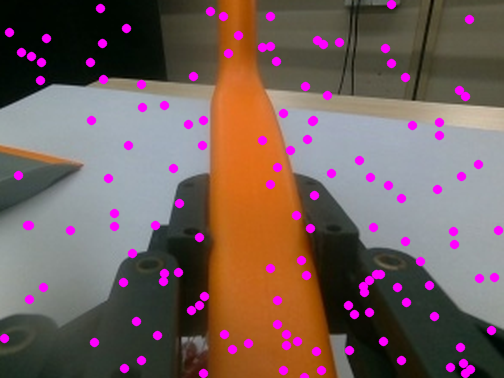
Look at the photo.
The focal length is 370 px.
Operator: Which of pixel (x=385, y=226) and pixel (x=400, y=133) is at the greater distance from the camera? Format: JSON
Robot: {"answer": "pixel (x=400, y=133)"}
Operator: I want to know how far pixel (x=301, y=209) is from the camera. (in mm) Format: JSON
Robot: {"answer_mm": 90}
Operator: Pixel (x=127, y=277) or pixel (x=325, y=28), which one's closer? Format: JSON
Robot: {"answer": "pixel (x=127, y=277)"}
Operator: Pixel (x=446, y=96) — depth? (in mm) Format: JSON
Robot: {"answer_mm": 1347}
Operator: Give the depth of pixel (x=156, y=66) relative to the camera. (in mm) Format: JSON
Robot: {"answer_mm": 1269}
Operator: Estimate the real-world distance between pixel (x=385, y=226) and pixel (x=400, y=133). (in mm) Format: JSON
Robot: {"answer_mm": 125}
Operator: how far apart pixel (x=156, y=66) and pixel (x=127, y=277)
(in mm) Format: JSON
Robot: {"answer_mm": 1323}
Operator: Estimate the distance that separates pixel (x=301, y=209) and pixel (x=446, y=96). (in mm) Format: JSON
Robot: {"answer_mm": 1454}
